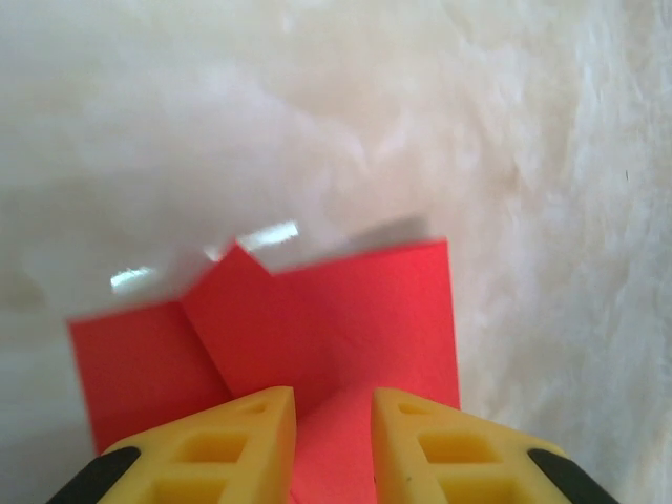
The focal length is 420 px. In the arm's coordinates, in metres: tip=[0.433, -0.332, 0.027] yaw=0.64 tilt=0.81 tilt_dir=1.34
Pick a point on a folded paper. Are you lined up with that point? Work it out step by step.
Folded paper: at (336, 314)
Going straight down, the gripper lands at: (313, 398)
Error right in the picture ~ 0.006 m
Error up in the picture ~ 0.019 m
Picture right, in the arm's axes = (cos(yaw), sin(yaw)) = (cos(0.64), sin(0.64)) = (0.802, 0.597)
Picture up, in the arm's axes = (-sin(yaw), cos(yaw)) = (-0.597, 0.802)
Move = error right * picture right + error up * picture up = 0.006 * (0.802, 0.597) + 0.019 * (-0.597, 0.802) = (-0.007, 0.019) m
Target = tip + move = (0.433, -0.332) + (-0.007, 0.019) = (0.426, -0.313) m
Length of the move = sqrt((-0.007)**2 + 0.019**2) = 0.02025 m
Lined up (within 0.02 m)? 0.02025 >= 0.02, so no
